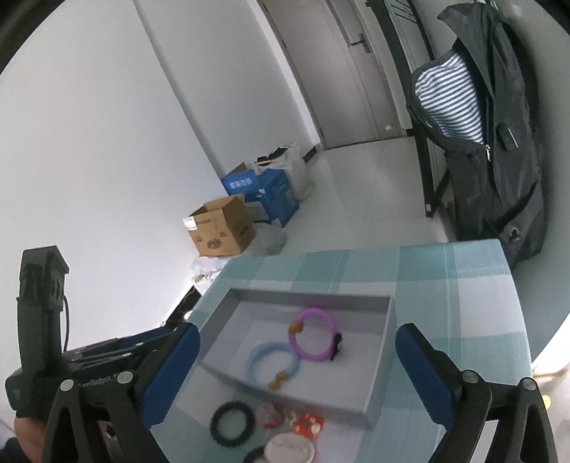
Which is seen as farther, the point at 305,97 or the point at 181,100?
the point at 305,97

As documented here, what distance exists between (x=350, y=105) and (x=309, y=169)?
79.6cm

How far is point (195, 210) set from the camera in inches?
46.95

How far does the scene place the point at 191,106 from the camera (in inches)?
47.57

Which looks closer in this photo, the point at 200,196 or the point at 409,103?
the point at 409,103

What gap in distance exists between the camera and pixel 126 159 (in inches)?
34.69

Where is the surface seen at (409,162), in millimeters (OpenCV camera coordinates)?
(865, -508, 1495)

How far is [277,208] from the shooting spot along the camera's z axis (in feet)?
4.47

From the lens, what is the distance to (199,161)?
48.47 inches

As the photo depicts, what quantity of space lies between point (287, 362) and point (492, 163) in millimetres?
368

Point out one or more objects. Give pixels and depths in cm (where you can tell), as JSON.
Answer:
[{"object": "black coil band", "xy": [232, 418]}, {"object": "purple bracelet", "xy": [312, 334]}, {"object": "grey tray", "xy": [377, 360]}, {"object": "checked tabletop", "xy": [469, 281], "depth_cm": 20.2}, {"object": "blue bracelet", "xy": [272, 366]}]

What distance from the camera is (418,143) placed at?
2.544ft

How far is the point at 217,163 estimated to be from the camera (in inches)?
54.58

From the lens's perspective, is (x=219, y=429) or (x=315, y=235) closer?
(x=219, y=429)

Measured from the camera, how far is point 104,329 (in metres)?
0.74

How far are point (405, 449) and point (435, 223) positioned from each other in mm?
991

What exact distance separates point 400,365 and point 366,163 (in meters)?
1.79

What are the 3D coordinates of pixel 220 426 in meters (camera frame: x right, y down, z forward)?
(-0.070, 0.194, 0.179)
